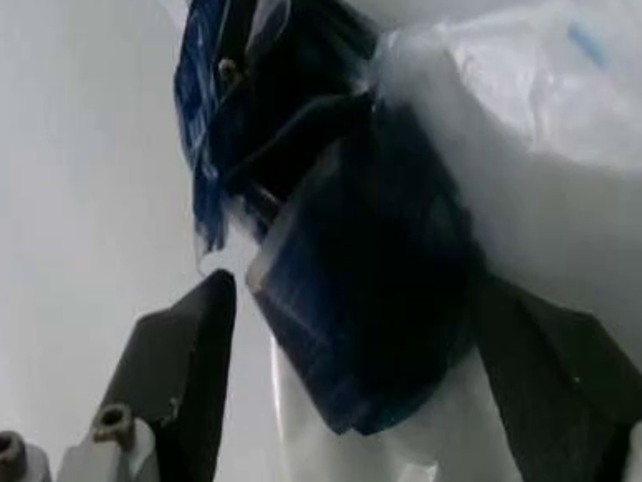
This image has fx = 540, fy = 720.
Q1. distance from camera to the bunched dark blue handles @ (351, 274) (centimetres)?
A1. 11.4

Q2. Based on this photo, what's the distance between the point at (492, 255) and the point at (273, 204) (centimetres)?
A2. 4.9

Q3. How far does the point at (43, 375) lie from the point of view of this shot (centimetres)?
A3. 37.7

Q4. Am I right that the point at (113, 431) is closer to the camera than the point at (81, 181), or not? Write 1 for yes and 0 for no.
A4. 1

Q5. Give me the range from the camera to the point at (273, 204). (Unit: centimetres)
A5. 12.0

